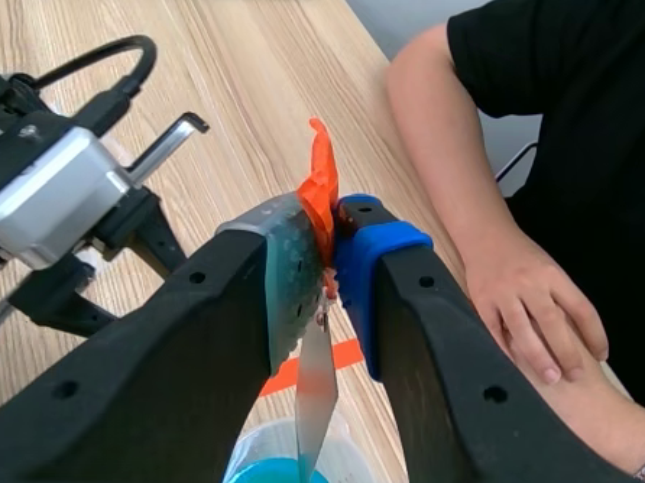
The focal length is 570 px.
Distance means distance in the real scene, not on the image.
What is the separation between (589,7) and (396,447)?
431 millimetres

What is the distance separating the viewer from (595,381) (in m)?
0.425

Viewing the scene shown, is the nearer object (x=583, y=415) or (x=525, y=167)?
(x=583, y=415)

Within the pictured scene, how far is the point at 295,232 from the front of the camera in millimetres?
115

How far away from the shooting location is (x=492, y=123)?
86.7 cm

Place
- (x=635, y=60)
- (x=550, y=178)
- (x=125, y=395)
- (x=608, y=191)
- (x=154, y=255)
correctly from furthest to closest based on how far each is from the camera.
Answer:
(x=550, y=178) → (x=608, y=191) → (x=635, y=60) → (x=154, y=255) → (x=125, y=395)

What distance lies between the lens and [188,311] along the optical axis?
82 millimetres

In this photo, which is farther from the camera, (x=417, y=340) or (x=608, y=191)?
(x=608, y=191)

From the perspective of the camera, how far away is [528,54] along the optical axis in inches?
21.27

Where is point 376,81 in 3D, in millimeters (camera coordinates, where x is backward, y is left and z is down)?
(-676, -66, -195)

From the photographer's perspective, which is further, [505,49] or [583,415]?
[505,49]

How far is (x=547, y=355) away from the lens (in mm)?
420

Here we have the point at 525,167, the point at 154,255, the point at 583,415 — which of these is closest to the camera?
the point at 154,255

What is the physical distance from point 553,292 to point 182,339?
1.352ft

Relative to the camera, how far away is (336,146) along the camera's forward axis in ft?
1.945

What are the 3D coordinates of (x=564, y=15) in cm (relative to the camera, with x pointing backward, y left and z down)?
(-51.5, -23.5, -22.1)

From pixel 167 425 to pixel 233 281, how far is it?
0.076ft

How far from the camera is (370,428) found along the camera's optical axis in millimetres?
425

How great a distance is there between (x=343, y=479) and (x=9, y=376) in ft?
0.747

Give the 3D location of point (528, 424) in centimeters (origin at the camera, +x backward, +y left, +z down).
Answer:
(-6.2, -2.3, 2.0)

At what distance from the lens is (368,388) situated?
0.443m

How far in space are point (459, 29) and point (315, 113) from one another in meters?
0.178

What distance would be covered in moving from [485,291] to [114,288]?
295mm
